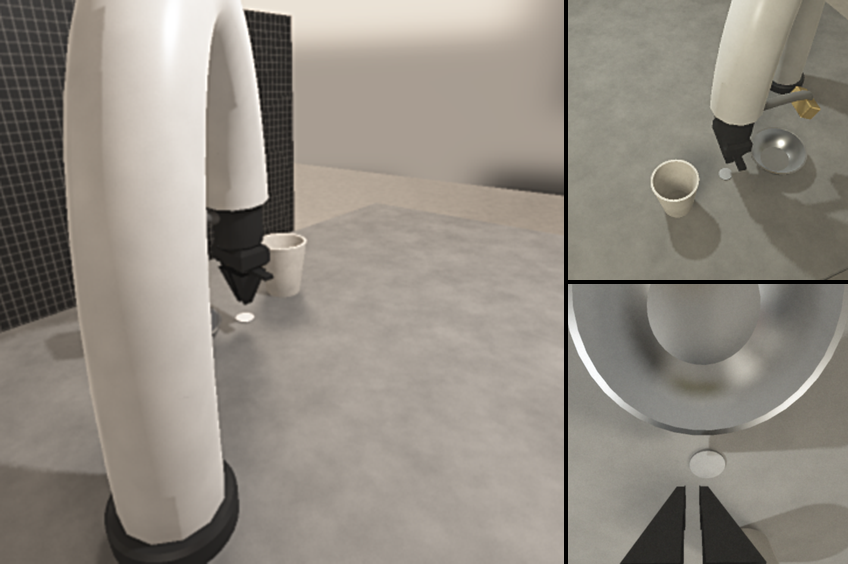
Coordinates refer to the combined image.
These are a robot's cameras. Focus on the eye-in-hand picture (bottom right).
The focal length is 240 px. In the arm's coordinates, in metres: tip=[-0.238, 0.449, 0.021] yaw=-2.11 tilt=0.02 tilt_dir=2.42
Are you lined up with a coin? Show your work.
Coin: at (706, 463)
Spot straight below the gripper: (692, 459)
Offset right in the picture ≈ 0.009 m
Offset up in the picture ≈ -0.004 m
Picture right, in the arm's axes = (cos(yaw), sin(yaw)) = (cos(-2.11), sin(-2.11)) = (-0.513, -0.858)
Picture up, in the arm's axes = (-sin(yaw), cos(yaw)) = (0.858, -0.513)
Move = offset right × picture right + offset up × picture up = 0.009 × (-0.513, -0.858) + (-0.004) × (0.858, -0.513) = (-0.008, -0.006) m
Goal = tip + move = (-0.238, 0.449) + (-0.008, -0.006) = (-0.246, 0.443) m
Distance to move = √((-0.008)² + (-0.006)²) = 0.010 m
Lined up (within 0.02 m)? 0.010 < 0.02, so yes
